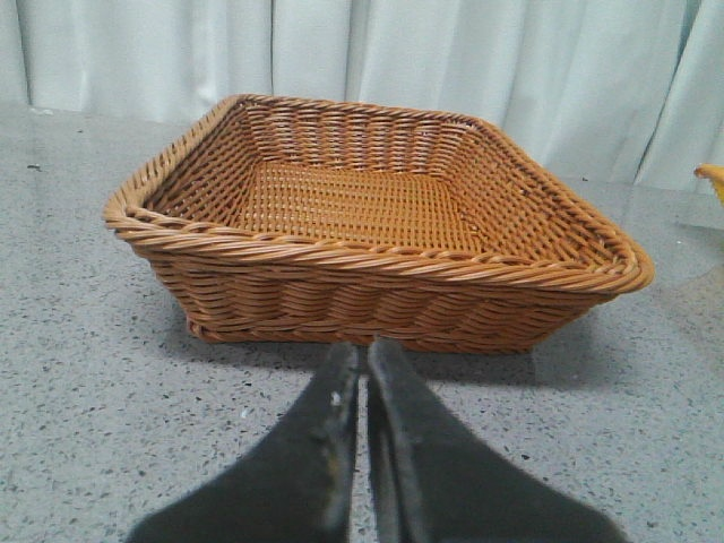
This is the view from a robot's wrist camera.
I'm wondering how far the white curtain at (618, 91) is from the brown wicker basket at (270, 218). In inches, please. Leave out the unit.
16.6
